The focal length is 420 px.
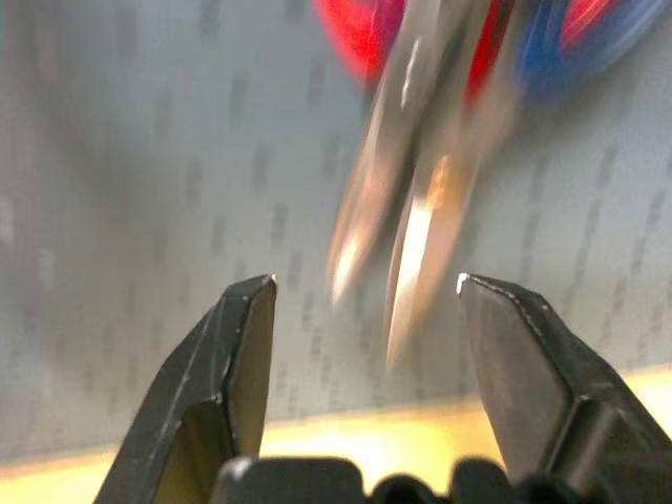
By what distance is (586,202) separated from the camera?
160mm

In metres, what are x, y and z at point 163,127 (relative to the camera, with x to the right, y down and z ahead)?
(-0.057, -0.041, 0.135)

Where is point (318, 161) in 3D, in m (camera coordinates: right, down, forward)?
(-0.006, -0.032, 0.143)

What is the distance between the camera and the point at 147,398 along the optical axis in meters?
0.06

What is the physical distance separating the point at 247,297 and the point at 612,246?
0.537 feet

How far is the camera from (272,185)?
0.489 ft

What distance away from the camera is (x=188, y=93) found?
0.13m

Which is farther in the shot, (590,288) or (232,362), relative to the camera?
(590,288)

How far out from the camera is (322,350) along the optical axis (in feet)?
0.67

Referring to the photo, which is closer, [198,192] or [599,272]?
[198,192]

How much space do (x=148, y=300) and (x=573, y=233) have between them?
18.1 centimetres

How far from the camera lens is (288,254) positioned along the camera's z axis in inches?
6.56

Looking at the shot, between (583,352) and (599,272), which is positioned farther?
(599,272)

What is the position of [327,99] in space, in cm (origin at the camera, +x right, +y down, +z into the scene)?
(-0.3, -4.8, 13.0)

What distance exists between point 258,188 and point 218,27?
2.06 inches

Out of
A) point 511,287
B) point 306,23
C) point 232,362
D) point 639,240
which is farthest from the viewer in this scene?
point 639,240

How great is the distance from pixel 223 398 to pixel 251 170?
0.321 ft

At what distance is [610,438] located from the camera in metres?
0.06

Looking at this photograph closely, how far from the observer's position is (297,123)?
0.14 metres

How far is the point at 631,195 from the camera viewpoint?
0.525 feet

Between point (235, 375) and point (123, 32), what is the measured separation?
0.354 feet

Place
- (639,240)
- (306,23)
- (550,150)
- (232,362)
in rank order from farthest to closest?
(639,240), (550,150), (306,23), (232,362)

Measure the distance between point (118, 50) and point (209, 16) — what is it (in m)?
0.03
